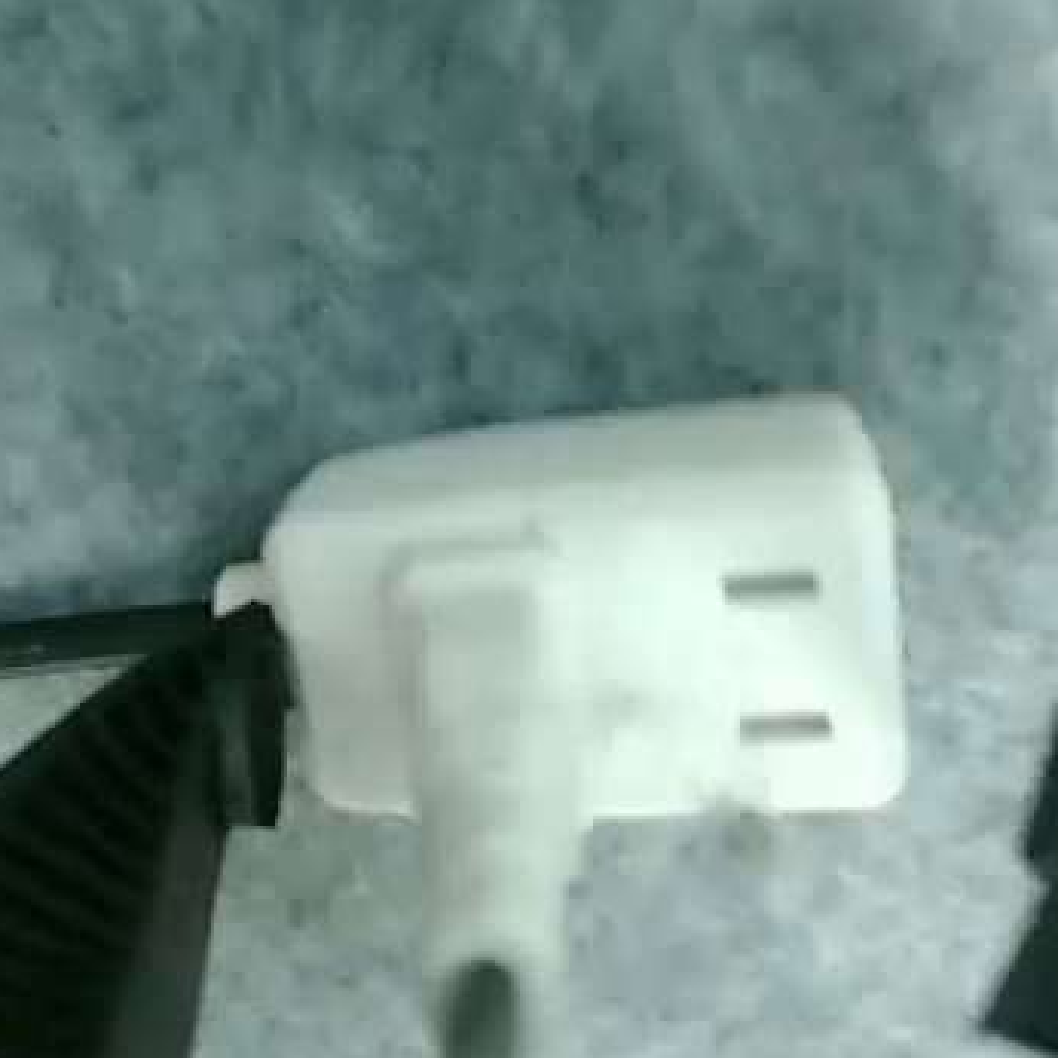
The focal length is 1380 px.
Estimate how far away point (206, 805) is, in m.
0.103
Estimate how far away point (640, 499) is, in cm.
10.2
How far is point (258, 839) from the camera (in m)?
0.131
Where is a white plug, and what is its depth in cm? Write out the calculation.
Pixel: (717, 622)
Endpoints: (326, 800), (878, 466)
Apparent size = √((878 - 326)² + (800 - 466)²) = 645 px
Physical size ≈ 5.1 cm
Depth = focal length × physical size / apparent size = 1380 × 5.1 / 645 = 10.9 cm
